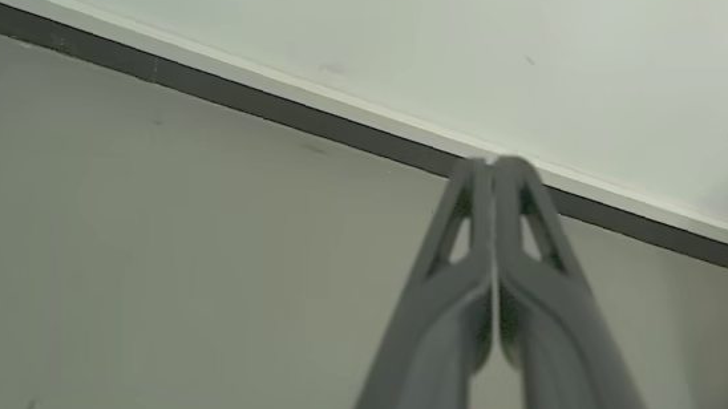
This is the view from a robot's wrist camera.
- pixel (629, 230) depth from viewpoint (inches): 33
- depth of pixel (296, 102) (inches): 30
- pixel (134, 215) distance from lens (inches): 26
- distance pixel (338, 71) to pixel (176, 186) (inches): 8
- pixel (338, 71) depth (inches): 29
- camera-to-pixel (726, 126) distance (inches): 27
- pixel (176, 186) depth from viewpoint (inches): 27
